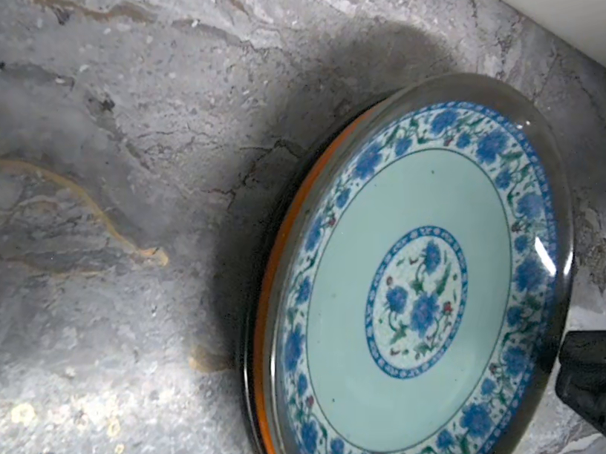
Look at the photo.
### point 604,337 further from lens than point 110,350
Yes or no?
yes

### In terms of distance to the camera, which is greater: point 462,122 or point 270,291?
point 462,122

### How far away from the viewer does point 181,339 sit?
15.2 cm

### How far away from the viewer does point 383,452 sit?
20.8 cm

